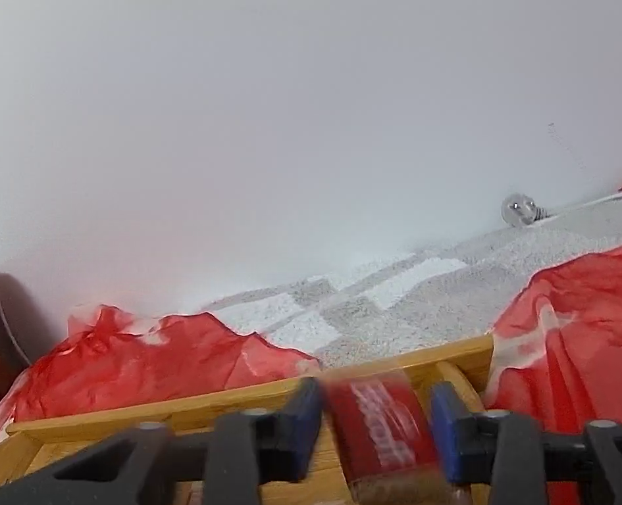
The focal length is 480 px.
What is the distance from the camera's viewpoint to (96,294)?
0.579 meters

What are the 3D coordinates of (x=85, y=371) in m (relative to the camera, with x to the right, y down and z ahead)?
(-0.228, 0.115, 0.444)

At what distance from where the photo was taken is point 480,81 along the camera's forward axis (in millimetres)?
407

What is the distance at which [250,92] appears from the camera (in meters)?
0.448

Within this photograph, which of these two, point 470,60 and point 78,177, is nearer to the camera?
point 470,60

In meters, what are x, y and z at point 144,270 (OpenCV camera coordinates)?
(-0.195, 0.020, 0.551)

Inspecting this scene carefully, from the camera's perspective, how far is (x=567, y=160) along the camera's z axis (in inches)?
16.59

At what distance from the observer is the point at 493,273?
348 mm

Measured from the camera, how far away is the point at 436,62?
0.408 m

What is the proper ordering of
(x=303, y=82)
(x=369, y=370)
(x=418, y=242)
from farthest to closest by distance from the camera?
(x=418, y=242), (x=303, y=82), (x=369, y=370)

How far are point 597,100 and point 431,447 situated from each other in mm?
408

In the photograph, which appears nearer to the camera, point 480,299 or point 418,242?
point 480,299

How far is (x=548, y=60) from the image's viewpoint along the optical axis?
38.6 cm

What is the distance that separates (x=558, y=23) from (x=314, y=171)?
27.3 centimetres

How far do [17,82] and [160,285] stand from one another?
11.93 inches

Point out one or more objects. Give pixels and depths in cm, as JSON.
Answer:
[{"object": "red bar-shaped packet", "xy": [383, 431], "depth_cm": 12.7}]

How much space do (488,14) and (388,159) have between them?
0.167 metres

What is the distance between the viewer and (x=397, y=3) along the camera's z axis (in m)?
0.390
